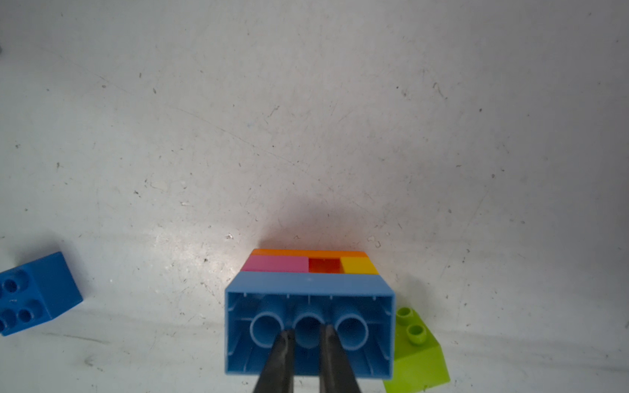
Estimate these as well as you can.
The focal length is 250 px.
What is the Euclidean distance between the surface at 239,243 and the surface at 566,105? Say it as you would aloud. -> nineteen centimetres
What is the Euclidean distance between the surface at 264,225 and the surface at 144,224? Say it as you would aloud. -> seven centimetres
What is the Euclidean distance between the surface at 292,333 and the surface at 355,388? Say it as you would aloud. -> three centimetres
